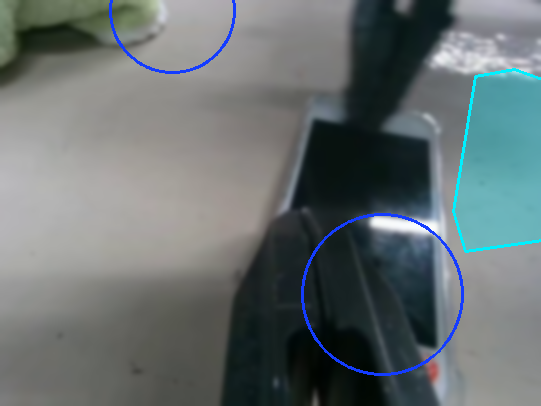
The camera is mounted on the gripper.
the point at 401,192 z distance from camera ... 133 millimeters
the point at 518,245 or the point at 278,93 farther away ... the point at 278,93
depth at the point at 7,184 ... 139 millimeters
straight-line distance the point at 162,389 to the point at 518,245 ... 129 millimeters
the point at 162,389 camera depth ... 94 millimeters
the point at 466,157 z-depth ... 152 millimeters
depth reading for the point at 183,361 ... 99 millimeters
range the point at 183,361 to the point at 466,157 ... 140 millimeters
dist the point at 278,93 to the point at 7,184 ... 128 millimeters
